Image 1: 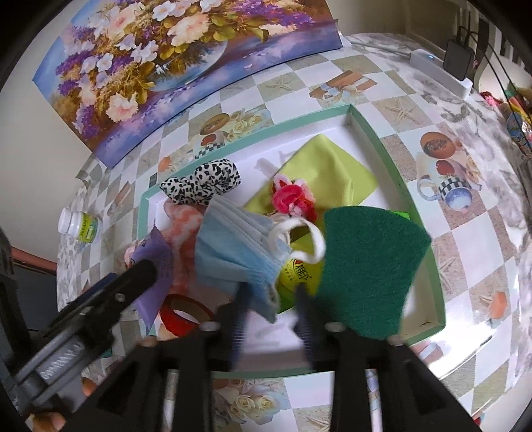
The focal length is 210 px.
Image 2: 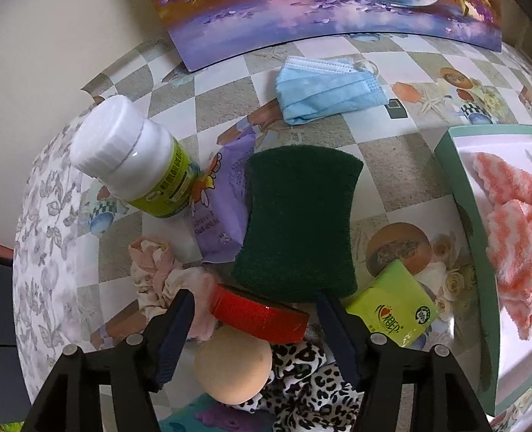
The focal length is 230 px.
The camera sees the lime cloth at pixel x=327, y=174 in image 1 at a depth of 6.9 inches.
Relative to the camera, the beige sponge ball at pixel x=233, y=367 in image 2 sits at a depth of 4.1 inches.
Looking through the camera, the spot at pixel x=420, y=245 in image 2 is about 5.5 inches away.
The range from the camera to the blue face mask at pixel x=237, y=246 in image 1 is 5.2 inches.
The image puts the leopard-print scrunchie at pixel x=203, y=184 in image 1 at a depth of 7.3 inches.
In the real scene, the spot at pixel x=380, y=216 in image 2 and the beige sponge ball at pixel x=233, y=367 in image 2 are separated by 5.4 inches, point to point.
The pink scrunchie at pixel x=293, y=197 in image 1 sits 6.0 inches from the camera.
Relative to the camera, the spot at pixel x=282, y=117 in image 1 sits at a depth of 9.1 inches.
